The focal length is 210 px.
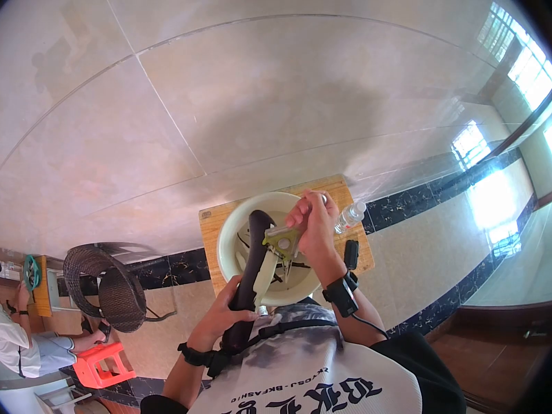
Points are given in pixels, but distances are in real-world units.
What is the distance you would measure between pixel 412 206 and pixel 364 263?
1.338m

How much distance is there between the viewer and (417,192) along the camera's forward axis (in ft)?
5.814

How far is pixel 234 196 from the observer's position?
0.779 m

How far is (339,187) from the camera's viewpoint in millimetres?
843

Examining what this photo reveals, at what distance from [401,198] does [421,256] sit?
1.860 ft

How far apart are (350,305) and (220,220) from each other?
596mm

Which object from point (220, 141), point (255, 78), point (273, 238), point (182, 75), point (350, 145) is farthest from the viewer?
point (350, 145)

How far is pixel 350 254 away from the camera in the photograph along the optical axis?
73.1 centimetres

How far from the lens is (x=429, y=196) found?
5.736 feet

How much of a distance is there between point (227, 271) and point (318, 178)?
0.502 meters

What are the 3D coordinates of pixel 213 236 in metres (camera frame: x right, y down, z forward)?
(-0.233, 0.110, 0.766)

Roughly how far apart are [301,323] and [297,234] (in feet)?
0.732

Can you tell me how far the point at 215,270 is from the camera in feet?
2.417

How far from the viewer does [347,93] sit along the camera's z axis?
15.99 inches

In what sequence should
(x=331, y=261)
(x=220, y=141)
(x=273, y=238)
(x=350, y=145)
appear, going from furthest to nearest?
1. (x=350, y=145)
2. (x=220, y=141)
3. (x=273, y=238)
4. (x=331, y=261)

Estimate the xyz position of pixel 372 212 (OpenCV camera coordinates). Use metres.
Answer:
(0.805, 0.043, 1.639)

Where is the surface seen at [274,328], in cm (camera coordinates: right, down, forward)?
(0.0, 28.3, 43.8)

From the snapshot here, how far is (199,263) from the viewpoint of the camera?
1.480 metres

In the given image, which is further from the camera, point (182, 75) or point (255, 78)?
point (255, 78)

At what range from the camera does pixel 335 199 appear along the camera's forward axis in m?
0.839

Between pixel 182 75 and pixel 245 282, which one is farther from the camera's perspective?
pixel 245 282

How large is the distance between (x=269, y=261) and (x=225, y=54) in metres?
0.378

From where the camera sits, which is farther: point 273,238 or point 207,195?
point 207,195
